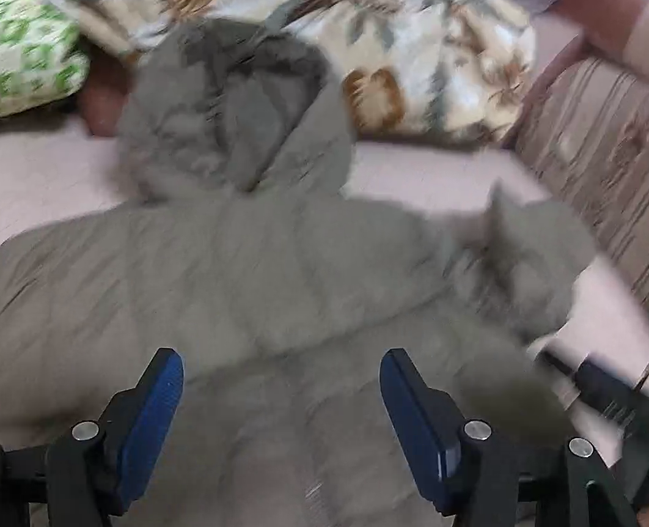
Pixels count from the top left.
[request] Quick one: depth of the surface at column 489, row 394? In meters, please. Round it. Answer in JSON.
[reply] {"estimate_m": 0.29}
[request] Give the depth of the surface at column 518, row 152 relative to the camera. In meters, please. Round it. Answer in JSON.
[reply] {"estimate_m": 0.75}
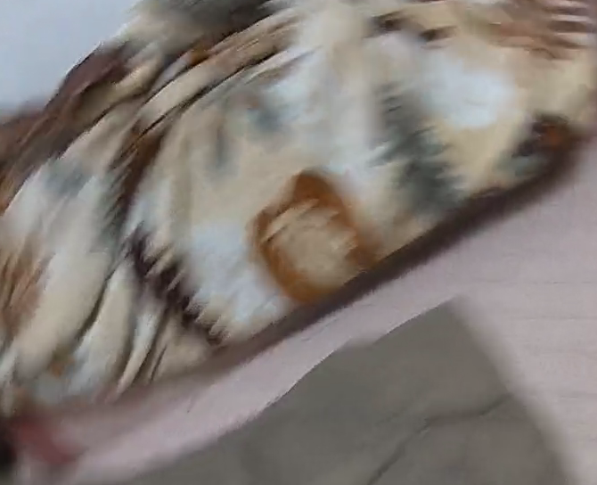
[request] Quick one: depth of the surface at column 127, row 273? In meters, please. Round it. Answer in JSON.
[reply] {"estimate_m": 0.51}
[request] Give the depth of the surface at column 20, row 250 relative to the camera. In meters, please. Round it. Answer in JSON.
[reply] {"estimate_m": 0.55}
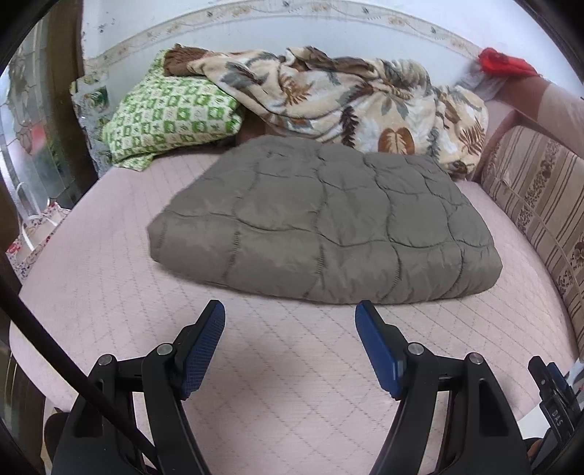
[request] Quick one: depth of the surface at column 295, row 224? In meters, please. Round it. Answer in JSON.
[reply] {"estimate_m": 0.26}
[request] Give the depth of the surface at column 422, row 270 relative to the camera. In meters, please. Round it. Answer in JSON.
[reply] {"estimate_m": 0.24}
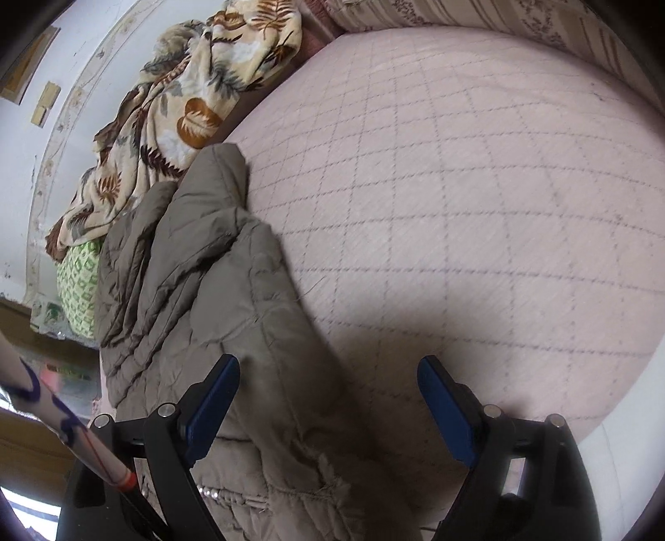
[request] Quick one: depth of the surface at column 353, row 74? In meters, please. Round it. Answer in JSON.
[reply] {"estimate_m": 0.26}
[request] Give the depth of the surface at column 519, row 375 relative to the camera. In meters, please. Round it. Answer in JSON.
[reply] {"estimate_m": 0.09}
